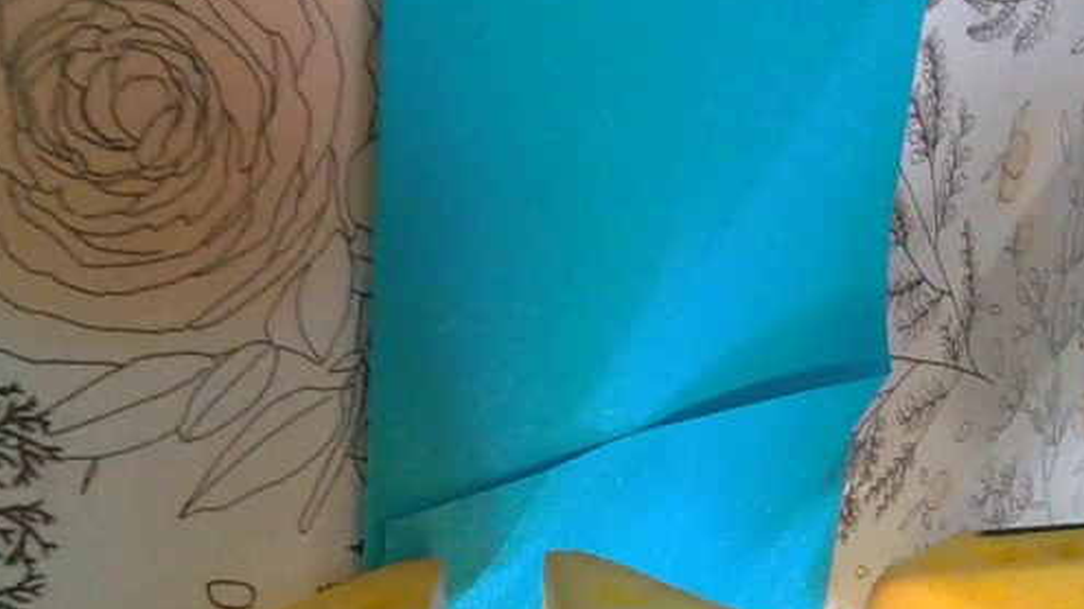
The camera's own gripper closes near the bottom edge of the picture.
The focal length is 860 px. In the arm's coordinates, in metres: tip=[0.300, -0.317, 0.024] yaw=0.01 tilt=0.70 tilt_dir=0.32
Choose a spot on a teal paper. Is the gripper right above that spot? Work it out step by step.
Teal paper: at (649, 86)
Where the gripper would land: (466, 575)
Error right in the picture ≈ 0.028 m
Error up in the picture ≈ 0.054 m
Picture right, in the arm's axes = (cos(yaw), sin(yaw)) = (cos(0.01), sin(0.01)) = (1.000, 0.010)
Picture up, in the arm's axes = (-sin(yaw), cos(yaw)) = (-0.010, 1.000)
Move = error right * picture right + error up * picture up = 0.028 * (1.000, 0.010) + 0.054 * (-0.010, 1.000) = (0.027, 0.054) m
Target = tip + move = (0.300, -0.317) + (0.027, 0.054) = (0.327, -0.263) m
Distance to move = sqrt(0.027^2 + 0.054^2) = 0.060 m
Lined up (within 0.02 m)? 0.060 >= 0.02, so no
